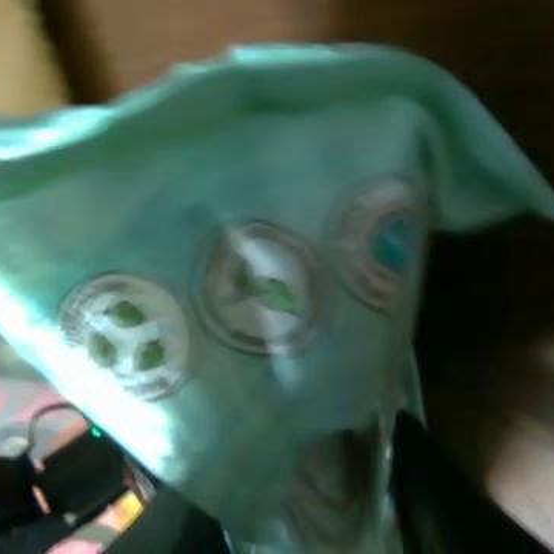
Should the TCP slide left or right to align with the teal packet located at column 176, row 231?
Left.
